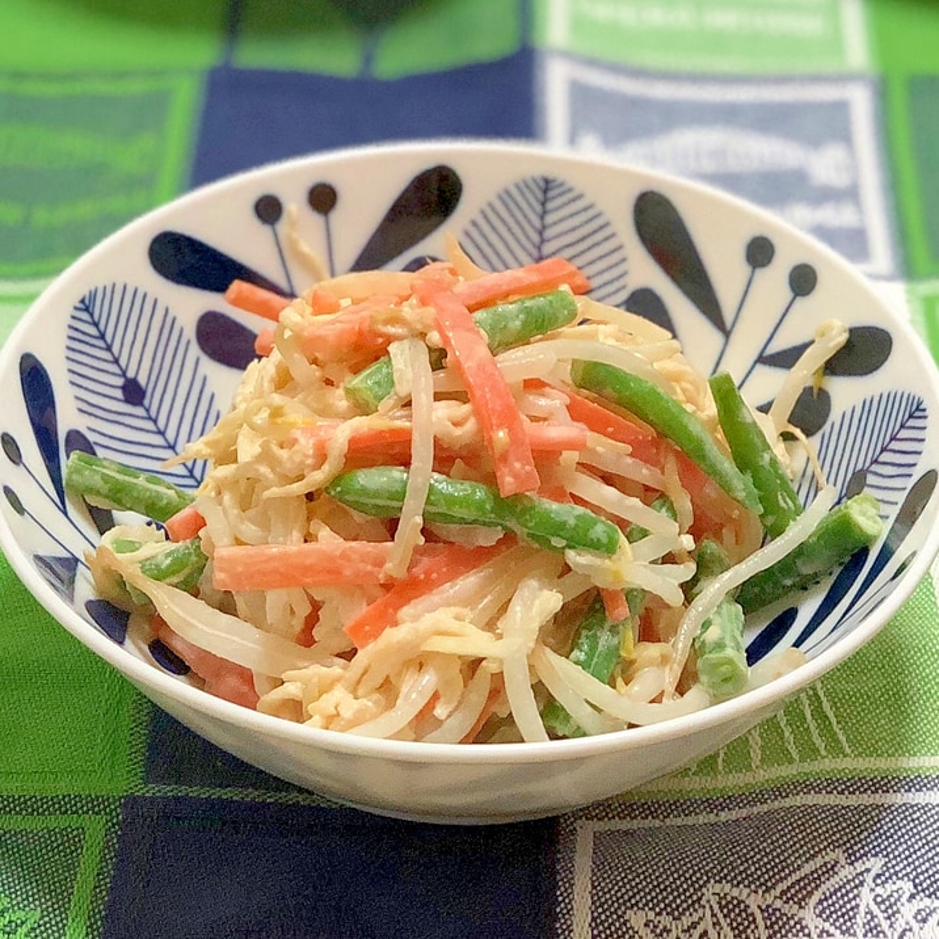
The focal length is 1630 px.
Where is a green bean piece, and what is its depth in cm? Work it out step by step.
Pixel: (478, 509)
Opposite edges: (331, 483), (619, 535)
Span in the image = sqrt((619 - 331)**2 + (535 - 483)**2) = 293 px
Physical span ~ 4.8 cm
Depth = focal length * physical span / span in the image = 1630 * 4.8 / 293 = 26.7 cm
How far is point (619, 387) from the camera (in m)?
0.282
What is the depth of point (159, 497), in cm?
29.9
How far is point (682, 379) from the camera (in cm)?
29.8
